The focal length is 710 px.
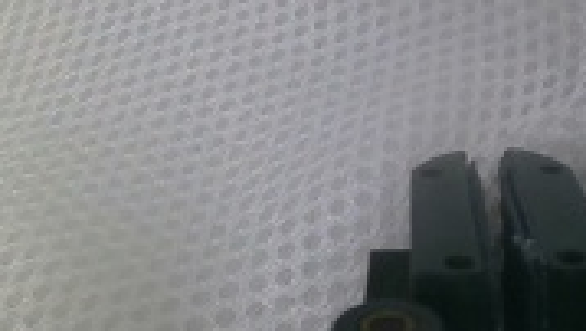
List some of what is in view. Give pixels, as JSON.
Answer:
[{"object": "mesh", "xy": [227, 24]}]

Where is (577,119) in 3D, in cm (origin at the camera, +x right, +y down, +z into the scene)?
(4.2, -0.7, 10.1)

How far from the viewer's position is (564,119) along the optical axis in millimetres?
102

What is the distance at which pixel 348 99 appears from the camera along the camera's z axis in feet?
0.40

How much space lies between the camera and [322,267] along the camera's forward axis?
9.9cm

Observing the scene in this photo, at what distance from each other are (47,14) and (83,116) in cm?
3.6

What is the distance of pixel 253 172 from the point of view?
116mm

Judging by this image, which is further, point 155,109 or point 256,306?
point 155,109

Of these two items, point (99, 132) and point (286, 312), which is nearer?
point (286, 312)

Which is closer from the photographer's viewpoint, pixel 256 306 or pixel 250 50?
pixel 256 306

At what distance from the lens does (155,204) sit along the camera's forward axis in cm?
11.5

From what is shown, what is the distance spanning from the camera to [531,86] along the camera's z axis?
11.0 centimetres

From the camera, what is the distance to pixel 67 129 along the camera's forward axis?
5.34 inches

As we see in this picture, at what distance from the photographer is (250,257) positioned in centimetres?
10.3

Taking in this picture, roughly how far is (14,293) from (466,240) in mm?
65

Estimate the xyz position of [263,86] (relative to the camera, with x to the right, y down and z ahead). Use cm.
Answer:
(-0.5, -1.4, 12.9)

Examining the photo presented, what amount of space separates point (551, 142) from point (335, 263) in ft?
0.12

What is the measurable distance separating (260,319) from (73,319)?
0.03 meters
